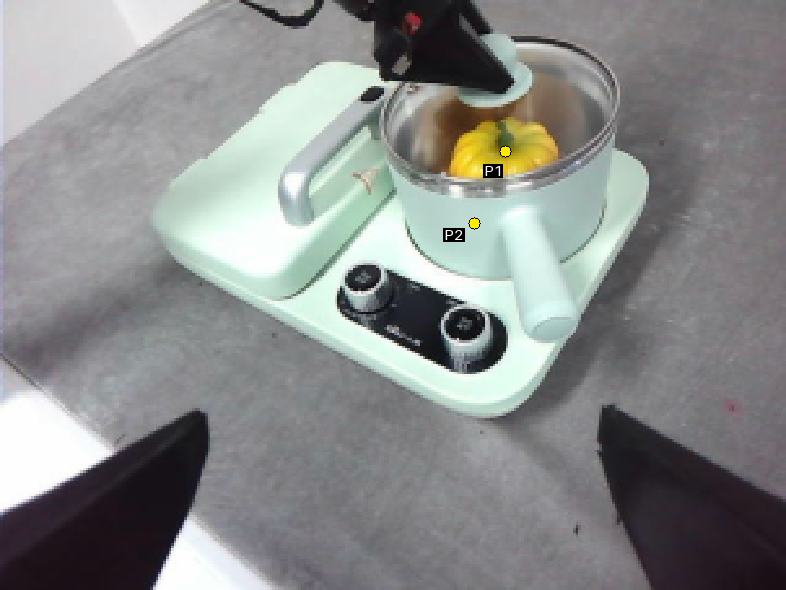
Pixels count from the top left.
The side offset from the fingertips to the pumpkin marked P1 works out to 7 cm to the right.
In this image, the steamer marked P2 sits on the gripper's right.
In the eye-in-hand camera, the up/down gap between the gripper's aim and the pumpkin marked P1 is 2 cm up.
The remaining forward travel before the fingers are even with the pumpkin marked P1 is 30 cm.
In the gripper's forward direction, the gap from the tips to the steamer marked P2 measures 24 cm.
